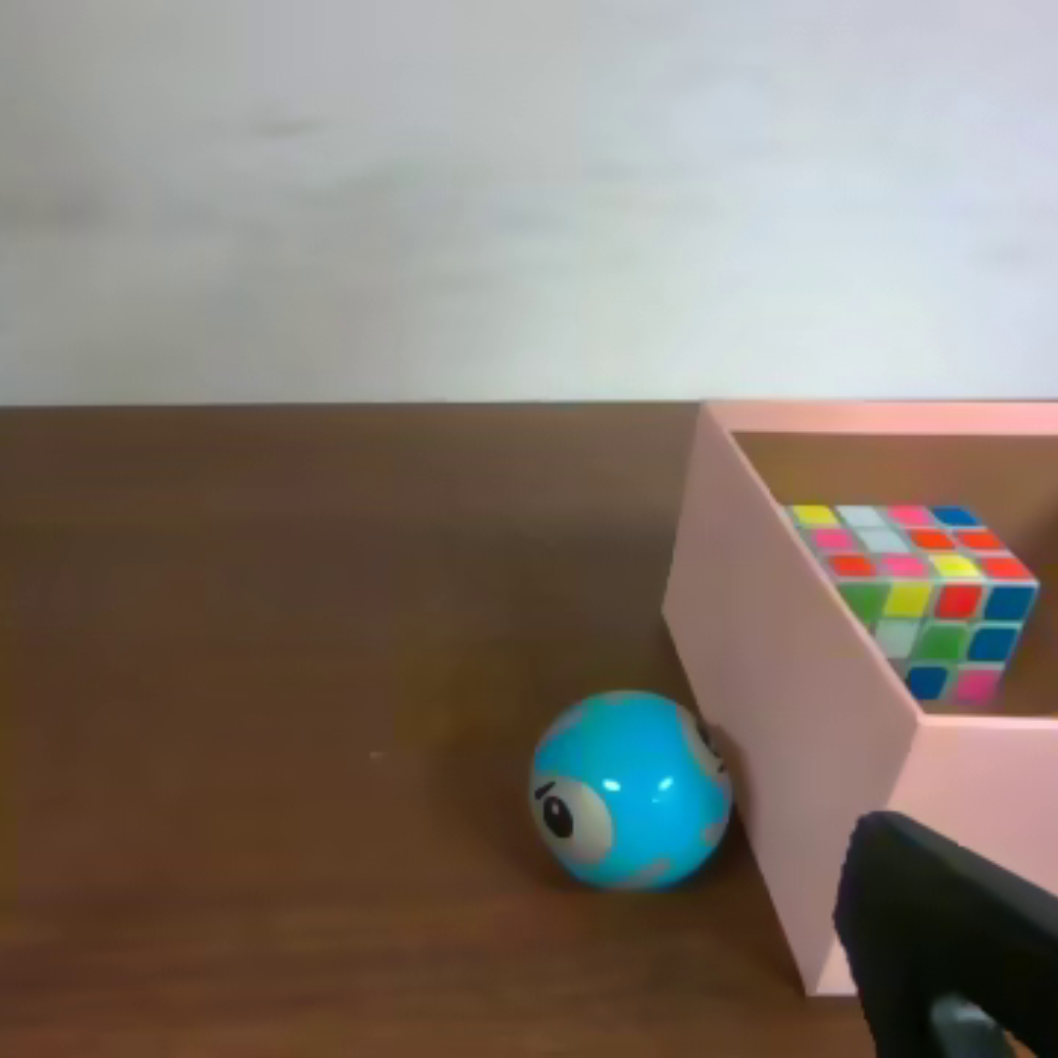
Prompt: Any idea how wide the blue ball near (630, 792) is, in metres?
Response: 0.060 metres

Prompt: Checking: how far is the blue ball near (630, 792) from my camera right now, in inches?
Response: 10.4 inches

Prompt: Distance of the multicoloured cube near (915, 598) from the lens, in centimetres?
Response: 34.6 centimetres

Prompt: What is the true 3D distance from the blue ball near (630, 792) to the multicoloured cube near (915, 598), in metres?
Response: 0.156 metres

